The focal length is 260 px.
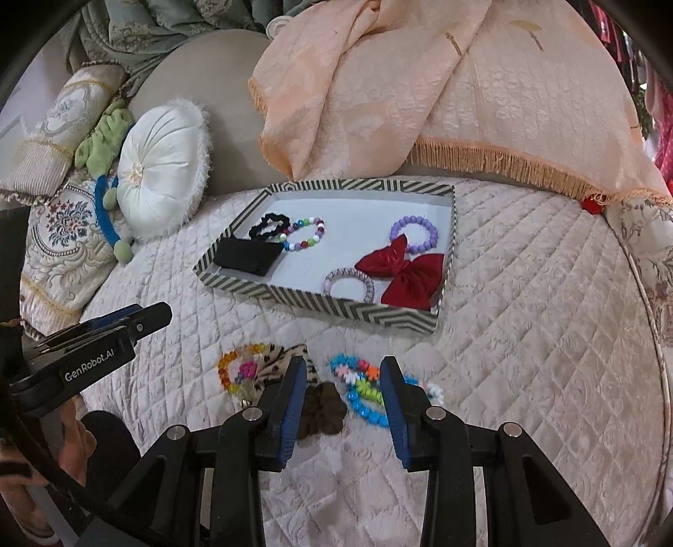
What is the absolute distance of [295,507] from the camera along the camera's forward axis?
0.510 ft

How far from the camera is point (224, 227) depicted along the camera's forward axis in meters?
0.474

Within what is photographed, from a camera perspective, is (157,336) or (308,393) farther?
(157,336)

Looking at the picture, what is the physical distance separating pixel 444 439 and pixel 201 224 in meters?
0.600

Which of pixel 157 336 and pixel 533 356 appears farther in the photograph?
pixel 157 336

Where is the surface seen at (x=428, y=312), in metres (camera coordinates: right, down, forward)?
(0.074, 0.011, 0.205)

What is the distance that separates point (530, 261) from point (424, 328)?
0.576ft

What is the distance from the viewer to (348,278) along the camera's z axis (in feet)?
0.975

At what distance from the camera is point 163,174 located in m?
0.444

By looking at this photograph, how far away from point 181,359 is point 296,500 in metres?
0.220

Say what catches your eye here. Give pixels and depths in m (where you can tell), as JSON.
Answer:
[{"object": "orange bead bracelet", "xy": [236, 366]}, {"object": "brown scrunchie", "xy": [322, 410], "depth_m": 0.192}, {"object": "leopard scrunchie", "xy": [278, 360], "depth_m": 0.216}, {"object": "red bow", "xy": [400, 269], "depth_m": 0.262}, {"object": "pink coil tie", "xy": [349, 283]}, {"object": "blue flower-bead bracelet", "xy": [358, 387]}]

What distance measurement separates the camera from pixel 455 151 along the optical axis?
13.70 inches

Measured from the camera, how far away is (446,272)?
0.746ft

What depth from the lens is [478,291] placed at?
0.248m

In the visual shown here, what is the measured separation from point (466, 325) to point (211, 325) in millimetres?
296

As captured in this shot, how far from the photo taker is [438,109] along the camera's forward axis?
0.310 meters

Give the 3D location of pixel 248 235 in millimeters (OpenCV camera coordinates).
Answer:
(-151, -108, 412)

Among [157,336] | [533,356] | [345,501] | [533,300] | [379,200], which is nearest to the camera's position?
[345,501]
